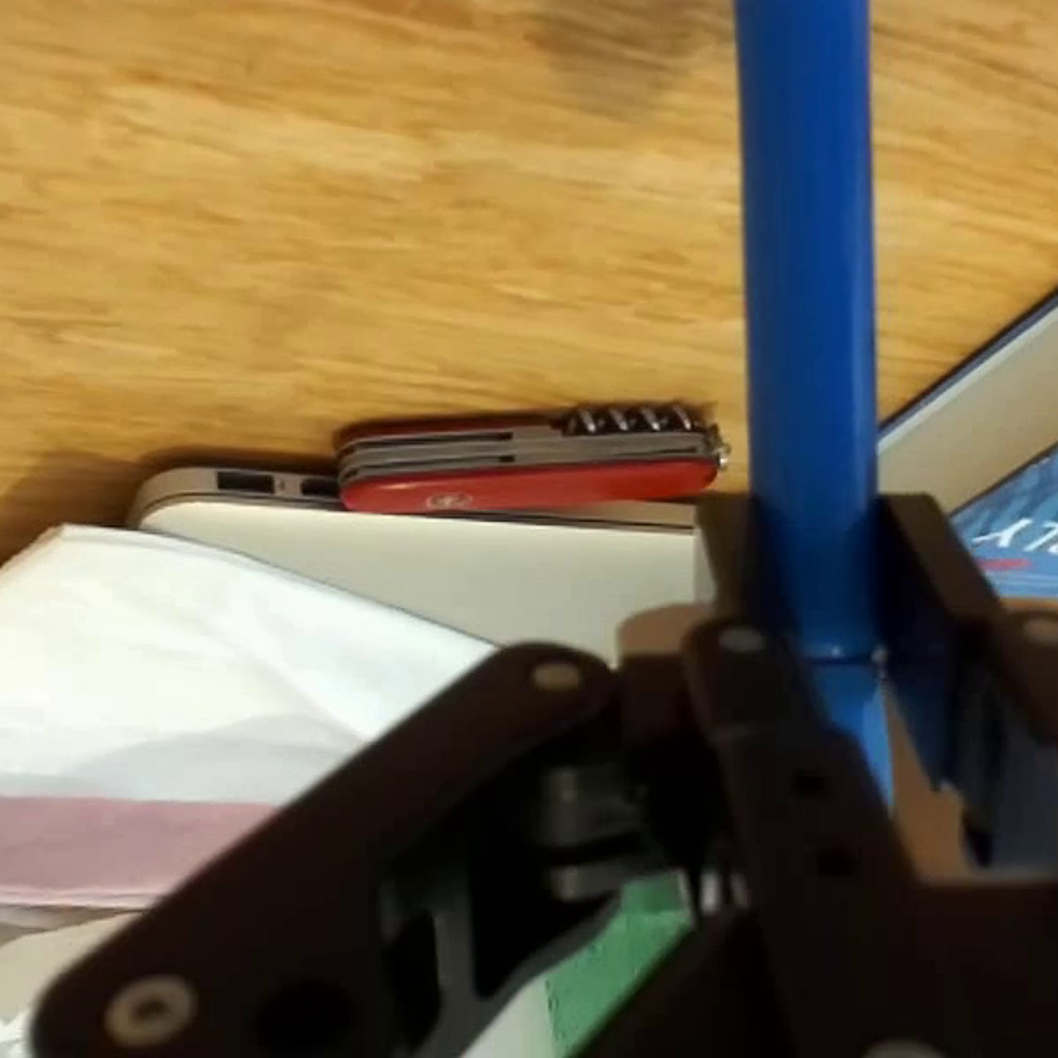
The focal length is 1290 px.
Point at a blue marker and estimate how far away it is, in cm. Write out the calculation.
Position in the image: (807, 234)
Edge pixels: (745, 308), (873, 305)
Span in pixels = √((873 − 745)² + (308 − 305)²) = 128 px
Physical span ≈ 1.6 cm
Depth = focal length × physical span ÷ span in pixels = 1290 × 1.6 ÷ 128 = 16.1 cm
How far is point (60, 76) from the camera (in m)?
0.188
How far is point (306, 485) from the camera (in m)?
0.289
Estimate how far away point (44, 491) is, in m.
0.285
